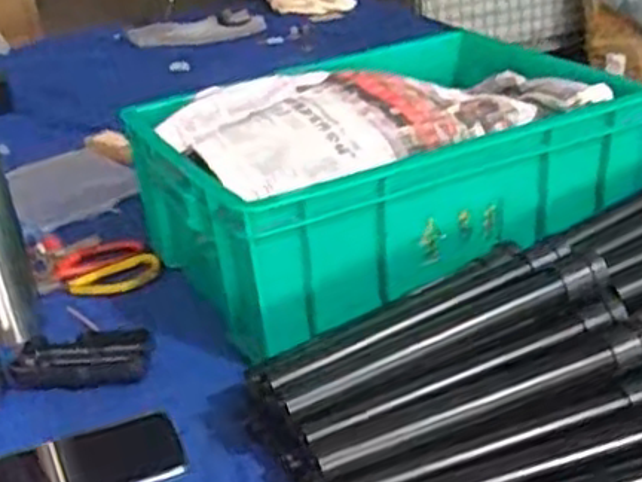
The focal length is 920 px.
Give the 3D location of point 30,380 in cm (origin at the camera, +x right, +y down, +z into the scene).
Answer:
(-22.8, 10.9, 72.2)

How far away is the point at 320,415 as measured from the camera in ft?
1.925

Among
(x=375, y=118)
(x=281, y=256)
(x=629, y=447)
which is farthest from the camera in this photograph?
(x=375, y=118)

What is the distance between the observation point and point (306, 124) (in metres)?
0.780

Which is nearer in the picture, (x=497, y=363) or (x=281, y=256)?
(x=497, y=363)

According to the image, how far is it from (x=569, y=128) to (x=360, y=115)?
0.578 ft

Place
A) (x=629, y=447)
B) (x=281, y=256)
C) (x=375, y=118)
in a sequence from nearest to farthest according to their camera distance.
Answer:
(x=629, y=447), (x=281, y=256), (x=375, y=118)

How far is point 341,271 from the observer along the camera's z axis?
28.29 inches

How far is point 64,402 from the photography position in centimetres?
71.0

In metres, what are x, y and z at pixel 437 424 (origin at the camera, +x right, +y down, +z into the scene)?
(0.075, 0.117, 0.582)

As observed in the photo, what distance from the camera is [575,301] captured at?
0.648 meters

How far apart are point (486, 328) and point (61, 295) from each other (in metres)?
0.428

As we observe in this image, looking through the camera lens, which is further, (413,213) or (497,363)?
(413,213)

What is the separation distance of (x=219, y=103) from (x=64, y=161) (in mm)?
338

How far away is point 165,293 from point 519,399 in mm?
385

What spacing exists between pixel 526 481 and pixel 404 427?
82 mm

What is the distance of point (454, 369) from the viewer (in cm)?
61.5

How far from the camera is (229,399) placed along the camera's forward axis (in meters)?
0.709

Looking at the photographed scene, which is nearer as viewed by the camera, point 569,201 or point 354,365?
point 354,365

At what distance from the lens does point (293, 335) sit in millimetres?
716

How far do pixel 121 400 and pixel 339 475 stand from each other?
0.705 ft

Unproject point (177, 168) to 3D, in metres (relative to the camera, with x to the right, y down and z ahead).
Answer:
(-0.116, -0.058, 0.758)

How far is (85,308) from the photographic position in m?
0.852
